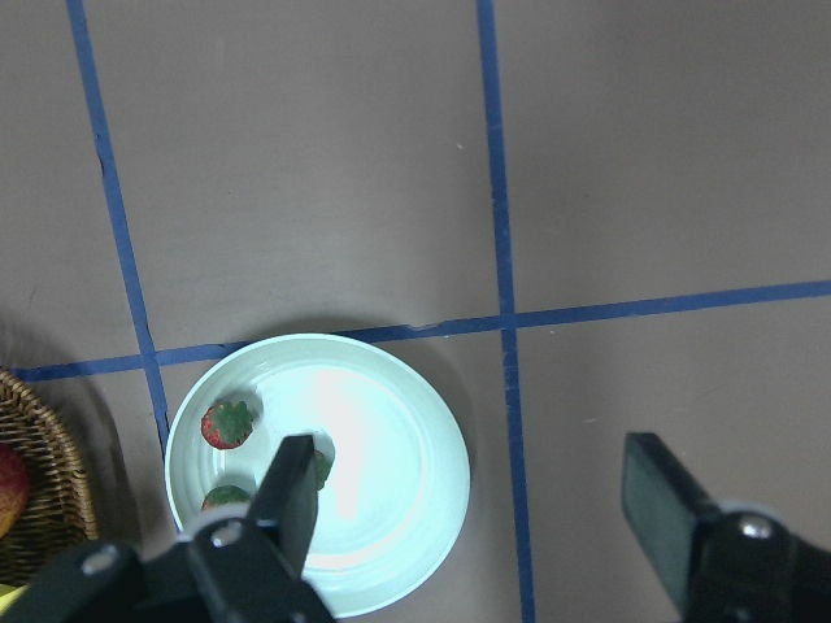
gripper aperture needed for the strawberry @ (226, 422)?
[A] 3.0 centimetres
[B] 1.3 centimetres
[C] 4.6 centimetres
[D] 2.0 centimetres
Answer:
[A] 3.0 centimetres
